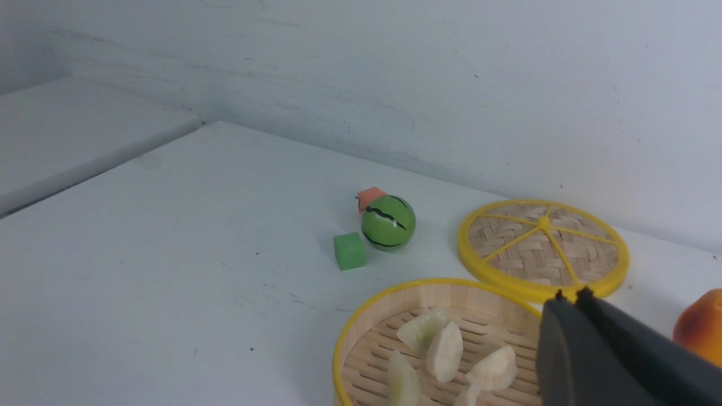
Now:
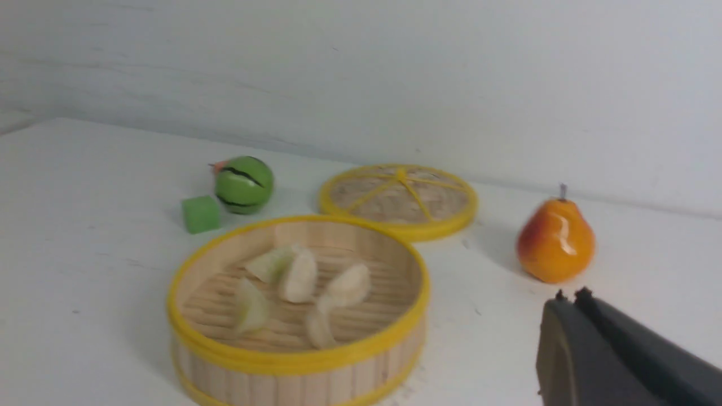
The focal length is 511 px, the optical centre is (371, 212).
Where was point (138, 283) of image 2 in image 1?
[297, 323]
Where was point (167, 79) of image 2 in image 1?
[317, 96]
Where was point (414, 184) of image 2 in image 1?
[558, 234]
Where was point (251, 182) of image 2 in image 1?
[395, 224]
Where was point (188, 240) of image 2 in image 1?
[339, 277]
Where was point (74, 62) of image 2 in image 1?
[234, 73]
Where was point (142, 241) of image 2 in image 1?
[297, 274]
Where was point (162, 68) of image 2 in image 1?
[313, 85]
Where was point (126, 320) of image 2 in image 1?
[289, 363]
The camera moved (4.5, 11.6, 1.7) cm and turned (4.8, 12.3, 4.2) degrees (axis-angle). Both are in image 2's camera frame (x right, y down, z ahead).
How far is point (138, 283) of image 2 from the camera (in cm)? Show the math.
Match in image 1: (297, 323)
Lens distortion: small
With the camera's turn undone = (297, 323) rotated by (-4.8, -12.3, -4.2) degrees = (187, 386)
Disparity in y = 386 − 283 = 103 px
Pixels from centre = 386 − 212 = 174 px
Depth = (focal length × move down − pixels from centre × move ahead) / disparity = (511 × 11.6 − 174 × 1.7) / 103 = (5927.6 − 295.8) / 103 = 5631.8 / 103 = 54.7 cm
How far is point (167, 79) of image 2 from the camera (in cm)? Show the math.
Match in image 1: (317, 96)
Lens distortion: small
With the camera's turn undone = (317, 96) rotated by (-4.8, -12.3, -4.2) degrees = (196, 144)
Disparity in y = 144 − 79 = 65 px
Pixels from centre = 144 − 212 = -68 px
Depth = (focal length × move down − pixels from centre × move ahead) / disparity = (511 × 11.6 − (-68) × 1.7) / 65 = (5927.6 − (-115.6)) / 65 = 6043.2 / 65 = 93.0 cm
